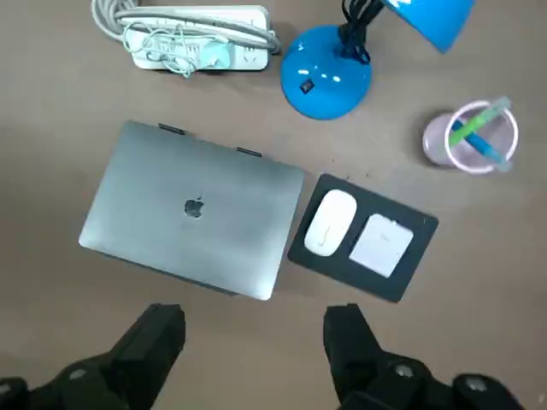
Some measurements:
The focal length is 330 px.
Is the phone wider than 3.9 centimeters in width? (Y/N)
Y
Which direction, right or left, would a robot push the laptop to get it to the phone?
right
Is the mouse over 3.8 centimeters across? (Y/N)
Y
In the photo, does the laptop lie right or left of the mouse?
left
